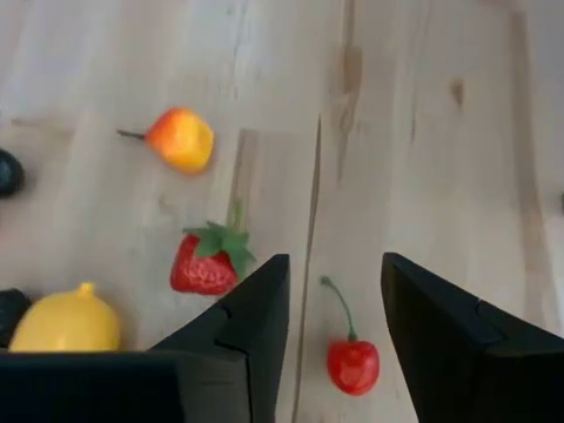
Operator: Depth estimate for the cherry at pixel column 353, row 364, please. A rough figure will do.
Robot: about 0.17m
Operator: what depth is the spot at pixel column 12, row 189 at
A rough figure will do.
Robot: about 0.19m
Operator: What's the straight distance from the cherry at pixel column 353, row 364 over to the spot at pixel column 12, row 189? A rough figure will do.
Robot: about 0.18m
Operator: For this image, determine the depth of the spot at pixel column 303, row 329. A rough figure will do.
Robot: about 0.19m
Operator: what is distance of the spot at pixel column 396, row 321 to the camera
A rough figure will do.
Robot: about 0.09m
